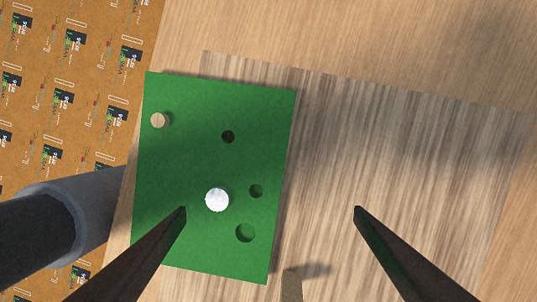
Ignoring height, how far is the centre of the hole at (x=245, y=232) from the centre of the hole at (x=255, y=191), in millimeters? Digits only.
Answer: 41
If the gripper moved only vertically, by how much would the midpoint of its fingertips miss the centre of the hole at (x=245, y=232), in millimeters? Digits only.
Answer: 57
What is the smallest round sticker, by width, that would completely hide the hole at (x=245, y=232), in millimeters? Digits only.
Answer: 19
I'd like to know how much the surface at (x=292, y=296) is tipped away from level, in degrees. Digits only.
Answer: 90
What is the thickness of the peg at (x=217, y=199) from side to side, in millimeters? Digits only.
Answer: 22
